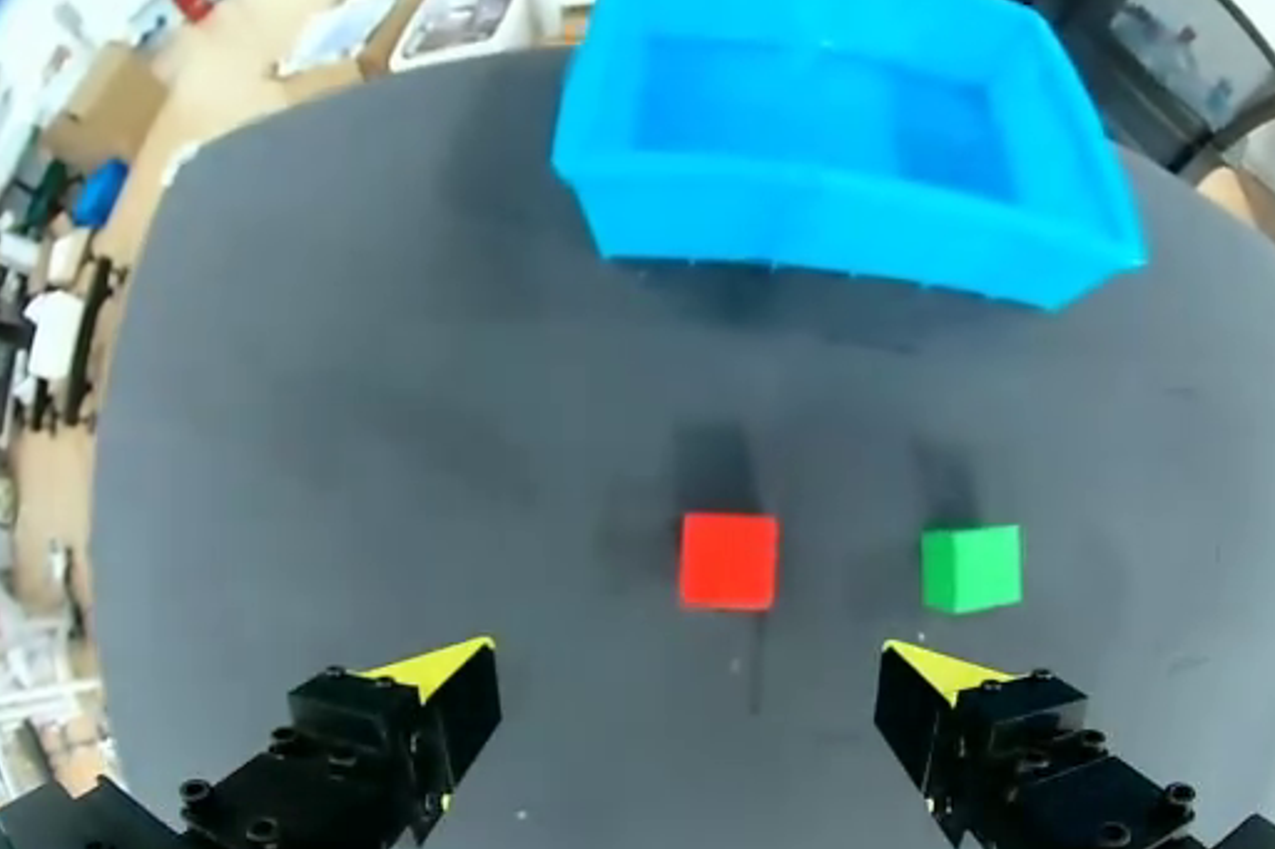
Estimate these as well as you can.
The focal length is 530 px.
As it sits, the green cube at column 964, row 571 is 0.030 metres tall.
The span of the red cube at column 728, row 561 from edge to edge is 0.031 metres.
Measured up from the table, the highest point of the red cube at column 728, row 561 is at 0.029 metres.
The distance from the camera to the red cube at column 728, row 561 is 0.168 metres.
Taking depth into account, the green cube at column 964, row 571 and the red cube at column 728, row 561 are 0.087 metres apart.
